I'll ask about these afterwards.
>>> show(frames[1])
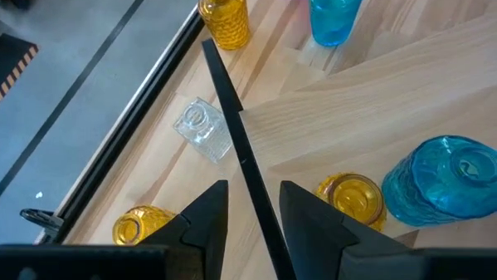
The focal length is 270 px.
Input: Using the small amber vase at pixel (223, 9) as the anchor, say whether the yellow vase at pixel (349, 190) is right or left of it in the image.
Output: right
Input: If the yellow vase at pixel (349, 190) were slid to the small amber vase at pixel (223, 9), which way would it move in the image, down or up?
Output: up
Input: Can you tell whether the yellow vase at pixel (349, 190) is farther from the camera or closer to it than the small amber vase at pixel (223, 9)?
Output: closer
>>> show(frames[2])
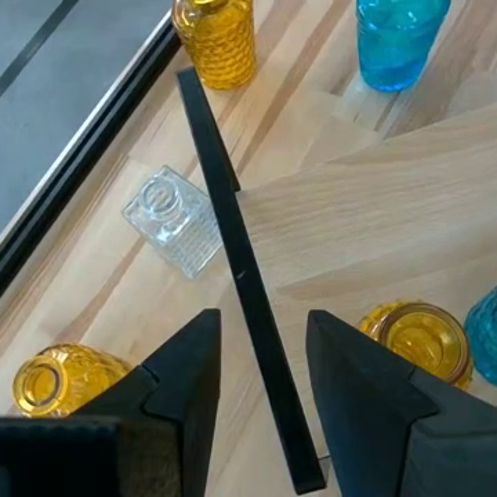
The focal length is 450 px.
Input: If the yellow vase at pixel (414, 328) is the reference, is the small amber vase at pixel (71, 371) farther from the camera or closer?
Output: farther
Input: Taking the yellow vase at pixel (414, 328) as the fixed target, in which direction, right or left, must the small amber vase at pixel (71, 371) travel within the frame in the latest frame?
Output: right
